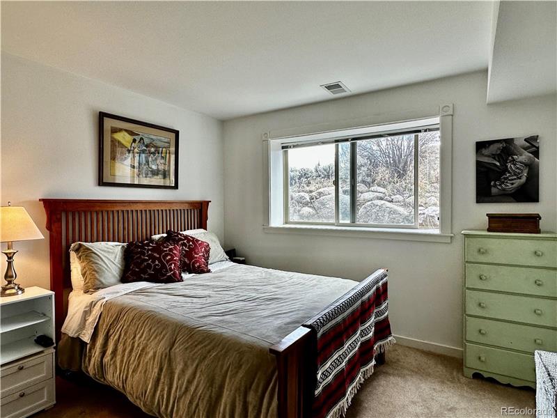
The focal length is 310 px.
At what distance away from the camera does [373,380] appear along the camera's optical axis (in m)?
2.37

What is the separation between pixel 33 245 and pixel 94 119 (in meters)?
1.19

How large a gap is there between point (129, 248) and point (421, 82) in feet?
9.91

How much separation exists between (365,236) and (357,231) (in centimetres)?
10

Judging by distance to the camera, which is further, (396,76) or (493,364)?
(396,76)

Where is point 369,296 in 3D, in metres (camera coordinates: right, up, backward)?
(0.62, -0.60, -2.12)

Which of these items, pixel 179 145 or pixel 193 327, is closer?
pixel 193 327

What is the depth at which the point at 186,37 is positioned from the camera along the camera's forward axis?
2.05 m

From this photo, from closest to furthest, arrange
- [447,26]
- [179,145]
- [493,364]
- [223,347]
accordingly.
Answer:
[223,347] < [447,26] < [493,364] < [179,145]

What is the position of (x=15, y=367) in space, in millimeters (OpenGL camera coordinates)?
(-1626, -980, -1912)

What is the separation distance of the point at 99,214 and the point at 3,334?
1083 mm

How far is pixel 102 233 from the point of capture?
9.19 feet

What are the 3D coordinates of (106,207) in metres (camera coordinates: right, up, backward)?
(-1.58, 0.01, -2.83)

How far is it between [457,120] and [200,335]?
105 inches

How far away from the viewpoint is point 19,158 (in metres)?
2.34

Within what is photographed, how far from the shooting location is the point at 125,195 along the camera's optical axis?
3.08 m

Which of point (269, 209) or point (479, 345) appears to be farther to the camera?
point (269, 209)

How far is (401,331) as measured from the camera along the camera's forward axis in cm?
301

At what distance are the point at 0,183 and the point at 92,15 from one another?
1.39 m

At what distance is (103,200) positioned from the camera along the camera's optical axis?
281 centimetres

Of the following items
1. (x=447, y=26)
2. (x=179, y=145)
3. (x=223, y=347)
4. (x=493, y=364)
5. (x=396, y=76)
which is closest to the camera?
(x=223, y=347)

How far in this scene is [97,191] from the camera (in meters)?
2.85

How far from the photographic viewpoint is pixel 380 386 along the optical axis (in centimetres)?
228
